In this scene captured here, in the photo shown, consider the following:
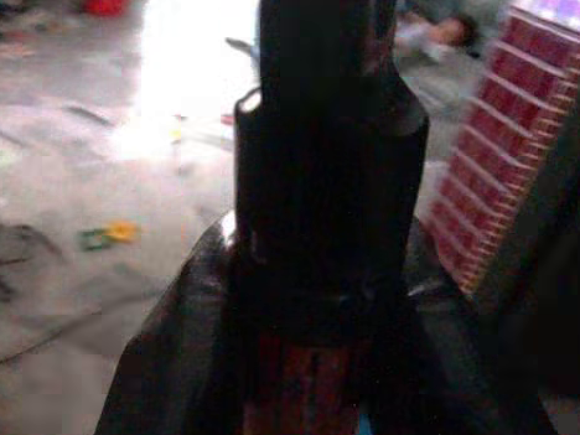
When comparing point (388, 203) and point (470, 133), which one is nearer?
point (388, 203)

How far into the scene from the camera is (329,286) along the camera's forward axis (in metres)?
0.066

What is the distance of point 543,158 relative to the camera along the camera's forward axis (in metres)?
0.775

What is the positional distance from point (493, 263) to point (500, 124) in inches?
9.36

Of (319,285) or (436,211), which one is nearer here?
(319,285)

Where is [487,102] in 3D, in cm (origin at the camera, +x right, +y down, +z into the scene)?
(32.7, -19.2, 85.5)

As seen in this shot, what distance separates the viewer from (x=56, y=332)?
0.971 meters

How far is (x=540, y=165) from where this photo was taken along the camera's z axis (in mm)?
783

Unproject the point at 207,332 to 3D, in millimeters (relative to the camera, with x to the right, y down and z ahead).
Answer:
(-10, 14, 62)

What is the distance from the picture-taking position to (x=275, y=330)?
69 mm

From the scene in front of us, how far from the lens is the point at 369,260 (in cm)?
6.6

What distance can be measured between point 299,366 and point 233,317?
0.047 ft

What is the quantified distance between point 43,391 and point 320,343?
0.964m

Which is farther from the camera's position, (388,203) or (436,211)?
(436,211)

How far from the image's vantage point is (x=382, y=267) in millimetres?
67

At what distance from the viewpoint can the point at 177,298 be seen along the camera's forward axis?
0.069 m

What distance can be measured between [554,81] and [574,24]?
0.077m
